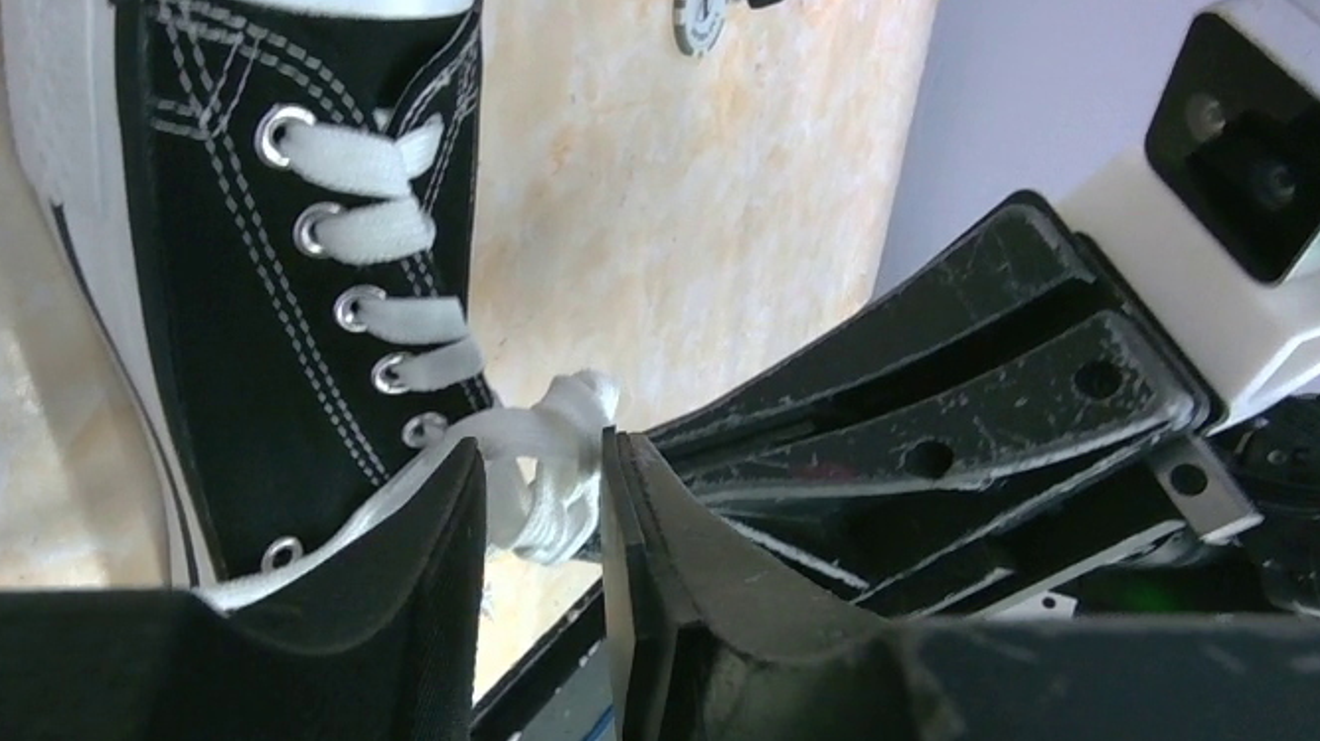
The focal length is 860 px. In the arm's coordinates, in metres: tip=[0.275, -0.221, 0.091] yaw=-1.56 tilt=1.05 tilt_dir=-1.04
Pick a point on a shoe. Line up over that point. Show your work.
Shoe: at (246, 0)
Going straight down, the gripper lands at: (531, 445)
Offset right in the image ≈ -0.025 m
Offset up in the image ≈ 0.073 m
Image right, in the arm's axes = (cos(yaw), sin(yaw)) = (cos(-1.56), sin(-1.56)) = (0.011, -1.000)
Image up, in the arm's axes = (-sin(yaw), cos(yaw)) = (1.000, 0.011)
Move = offset right * image right + offset up * image up = -0.025 * (0.011, -1.000) + 0.073 * (1.000, 0.011) = (0.073, 0.026) m
Target = tip + move = (0.275, -0.221) + (0.073, 0.026) = (0.348, -0.195) m
Length of the move = sqrt(0.073^2 + 0.026^2) = 0.077 m
Lined up before the move (within 0.02 m)? 0.077 >= 0.02, so no
